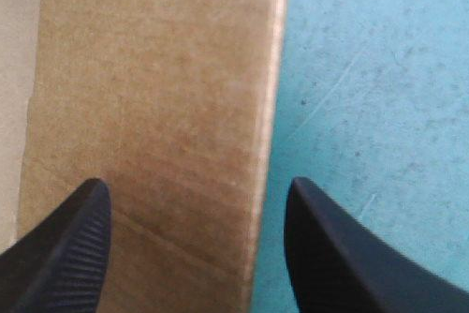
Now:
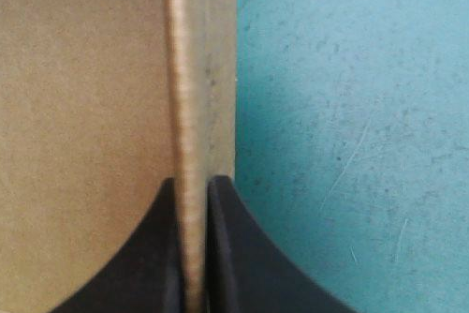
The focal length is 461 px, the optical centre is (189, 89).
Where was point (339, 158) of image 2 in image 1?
[304, 103]
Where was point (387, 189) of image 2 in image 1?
[359, 153]
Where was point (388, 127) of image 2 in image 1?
[379, 69]
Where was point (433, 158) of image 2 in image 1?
[431, 120]
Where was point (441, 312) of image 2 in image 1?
out of view
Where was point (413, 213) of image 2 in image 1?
[387, 188]
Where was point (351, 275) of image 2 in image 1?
hidden
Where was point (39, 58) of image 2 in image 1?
out of view
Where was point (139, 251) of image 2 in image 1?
on the gripper
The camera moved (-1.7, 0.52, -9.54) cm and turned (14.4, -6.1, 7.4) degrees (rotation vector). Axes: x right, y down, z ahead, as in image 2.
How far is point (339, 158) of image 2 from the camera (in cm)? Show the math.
In image 1: (304, 103)
Lens distortion: small
Without the rotation = (304, 103) rotated by (-14.4, 6.1, -7.4) degrees = (372, 205)
Shift in y = 205 - 158 = 47 px
Pixels from centre = 205 - 89 = 116 px
Depth = (focal length * move down - pixels from centre * move ahead) / shift = (461 * 0.52 - 116 * (-9.54)) / 47 = (239.72 - (-1106.64)) / 47 = 1346.36 / 47 = 28.6 cm
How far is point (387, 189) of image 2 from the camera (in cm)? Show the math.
In image 1: (359, 153)
Lens distortion: small
Without the rotation = (359, 153) rotated by (-14.4, 6.1, -7.4) degrees = (447, 255)
Shift in y = 255 - 189 = 66 px
Pixels from centre = 255 - 89 = 166 px
Depth = (focal length * move down - pixels from centre * move ahead) / shift = (461 * 0.52 - 166 * (-9.54)) / 66 = (239.72 - (-1583.64)) / 66 = 1823.36 / 66 = 27.6 cm
